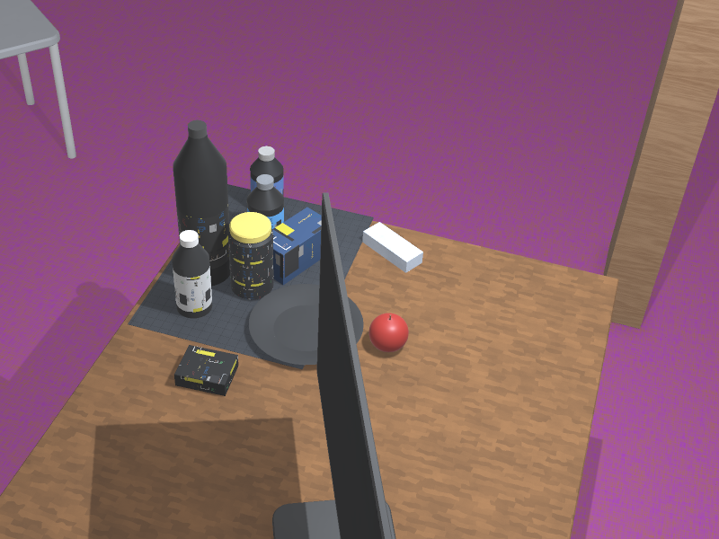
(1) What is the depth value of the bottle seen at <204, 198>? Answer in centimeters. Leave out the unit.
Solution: 168
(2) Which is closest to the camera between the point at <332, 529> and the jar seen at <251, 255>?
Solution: point at <332, 529>
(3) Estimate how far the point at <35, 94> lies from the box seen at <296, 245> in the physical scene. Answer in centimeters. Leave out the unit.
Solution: 231
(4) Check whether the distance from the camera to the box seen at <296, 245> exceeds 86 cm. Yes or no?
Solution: yes
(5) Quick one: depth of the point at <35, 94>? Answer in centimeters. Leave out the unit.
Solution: 374
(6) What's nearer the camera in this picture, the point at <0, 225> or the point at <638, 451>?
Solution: point at <638, 451>
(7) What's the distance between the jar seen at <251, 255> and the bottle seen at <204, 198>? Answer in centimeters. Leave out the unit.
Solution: 12
